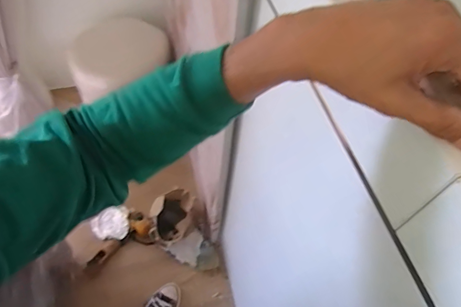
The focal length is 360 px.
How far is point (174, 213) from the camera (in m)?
1.469
